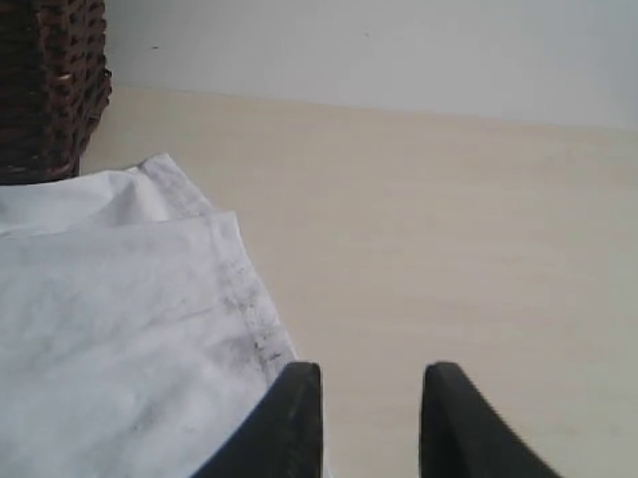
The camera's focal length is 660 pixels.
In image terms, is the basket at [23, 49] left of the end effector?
Yes

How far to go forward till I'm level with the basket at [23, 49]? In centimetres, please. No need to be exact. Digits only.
33

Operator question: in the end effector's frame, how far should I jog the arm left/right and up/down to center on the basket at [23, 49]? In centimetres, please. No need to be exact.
21 to the left; 3 up

